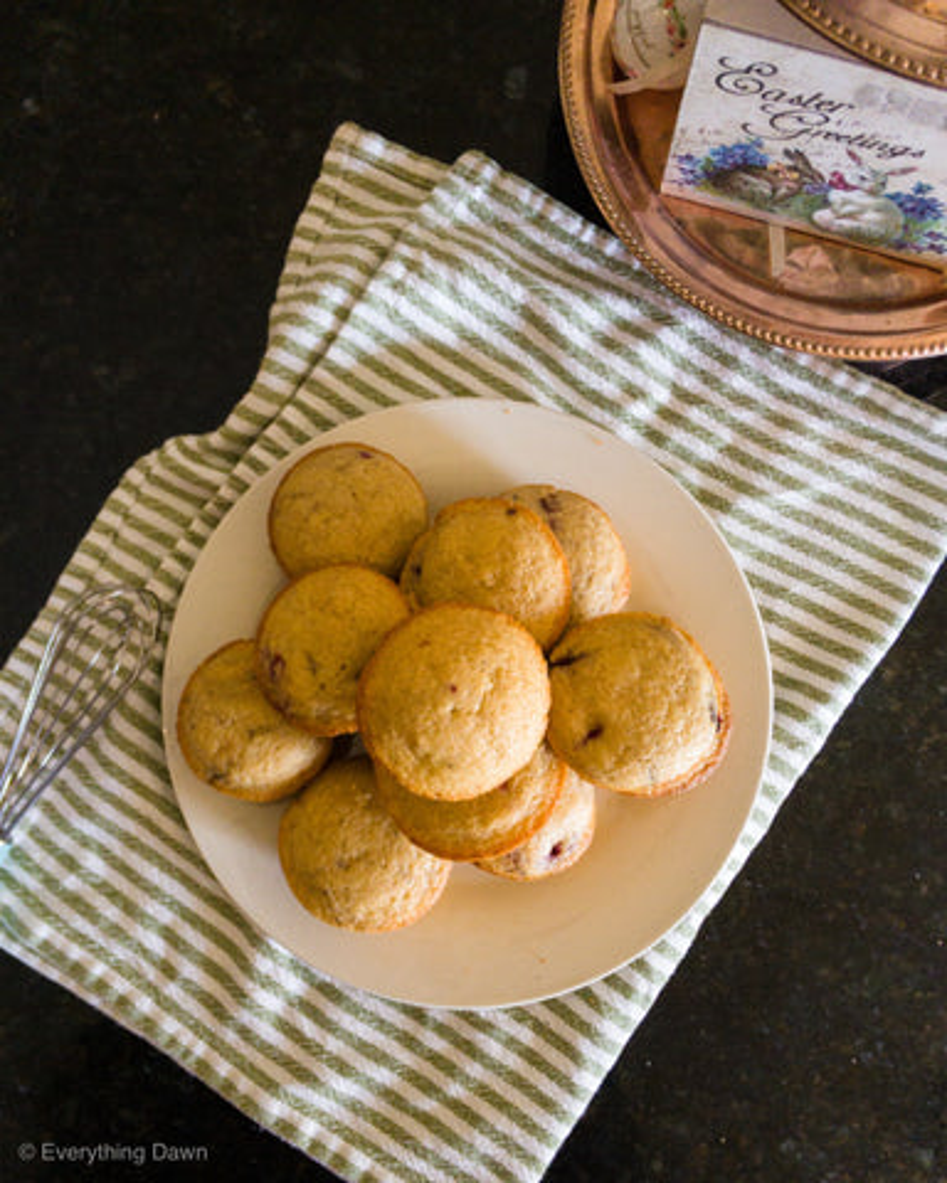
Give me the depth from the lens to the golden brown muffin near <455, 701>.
53.4 centimetres
